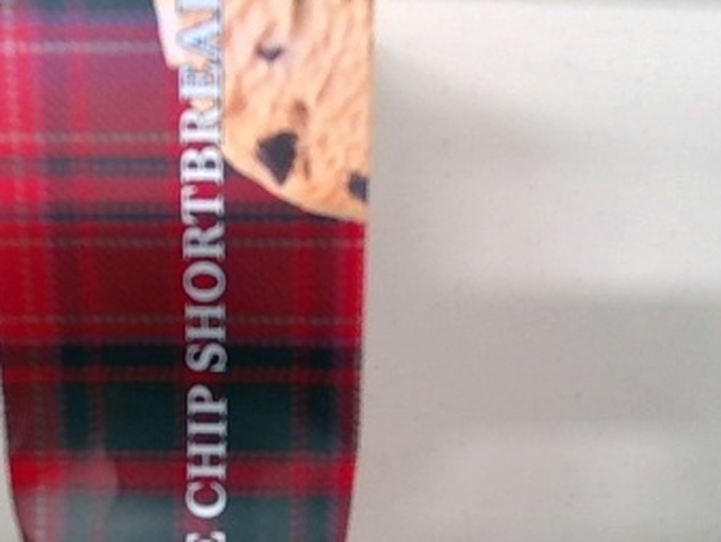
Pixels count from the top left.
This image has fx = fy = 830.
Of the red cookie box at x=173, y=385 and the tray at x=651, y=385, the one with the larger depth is the tray.
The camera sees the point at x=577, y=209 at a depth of 185 mm.
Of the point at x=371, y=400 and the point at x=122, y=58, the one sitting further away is the point at x=371, y=400.
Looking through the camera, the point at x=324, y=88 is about 88 mm away.
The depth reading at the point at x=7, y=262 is 87 mm.
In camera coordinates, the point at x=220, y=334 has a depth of 90 mm.
